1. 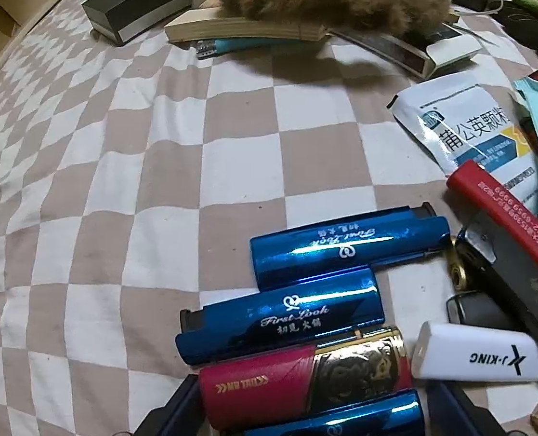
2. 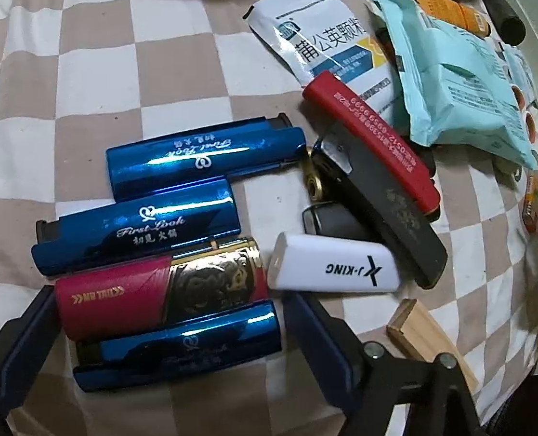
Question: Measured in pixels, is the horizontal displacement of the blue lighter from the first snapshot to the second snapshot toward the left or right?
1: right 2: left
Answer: 2

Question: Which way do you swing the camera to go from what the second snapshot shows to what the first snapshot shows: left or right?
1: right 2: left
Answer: 2

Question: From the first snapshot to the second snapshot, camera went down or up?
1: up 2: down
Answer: 2

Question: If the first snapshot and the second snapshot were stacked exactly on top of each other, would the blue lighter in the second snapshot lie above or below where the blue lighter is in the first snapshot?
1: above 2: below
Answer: 1

